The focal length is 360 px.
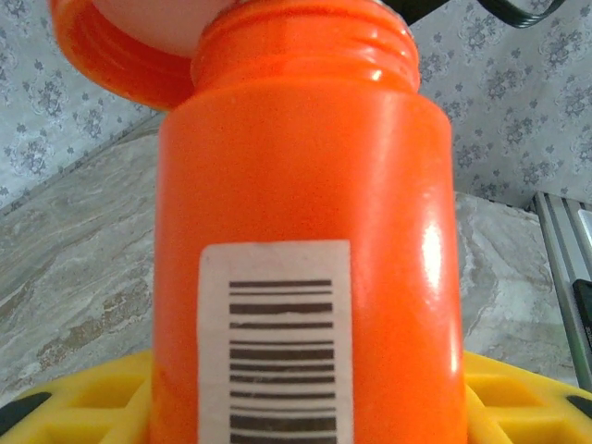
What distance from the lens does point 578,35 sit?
498 mm

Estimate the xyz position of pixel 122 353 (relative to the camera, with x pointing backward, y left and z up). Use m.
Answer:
(-0.350, 0.173, -0.128)

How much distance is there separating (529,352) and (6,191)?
2.241ft

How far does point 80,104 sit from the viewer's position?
55.9cm

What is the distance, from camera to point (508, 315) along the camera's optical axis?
0.435m

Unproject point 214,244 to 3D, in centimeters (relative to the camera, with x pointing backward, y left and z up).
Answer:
(-5.3, 1.3, -0.3)

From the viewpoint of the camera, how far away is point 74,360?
1.119ft

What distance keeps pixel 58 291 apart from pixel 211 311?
0.430m

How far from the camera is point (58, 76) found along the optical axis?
51.1 cm

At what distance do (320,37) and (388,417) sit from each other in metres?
0.058

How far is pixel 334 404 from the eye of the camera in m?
0.048

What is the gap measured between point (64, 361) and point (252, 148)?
15.23 inches

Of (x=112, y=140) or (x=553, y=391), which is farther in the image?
(x=112, y=140)

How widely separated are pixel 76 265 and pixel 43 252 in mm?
47

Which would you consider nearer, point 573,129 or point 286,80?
point 286,80

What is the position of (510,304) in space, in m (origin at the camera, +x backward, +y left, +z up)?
(-0.447, -0.260, -0.102)

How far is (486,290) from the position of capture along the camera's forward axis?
1.509 ft

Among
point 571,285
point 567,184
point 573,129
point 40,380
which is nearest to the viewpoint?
point 40,380

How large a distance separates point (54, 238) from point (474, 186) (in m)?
0.682

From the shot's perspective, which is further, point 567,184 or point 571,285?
point 567,184

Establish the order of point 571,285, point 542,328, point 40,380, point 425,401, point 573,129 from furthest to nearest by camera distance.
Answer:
1. point 573,129
2. point 571,285
3. point 542,328
4. point 40,380
5. point 425,401

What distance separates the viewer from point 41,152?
51.7 cm

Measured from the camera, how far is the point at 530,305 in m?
0.449
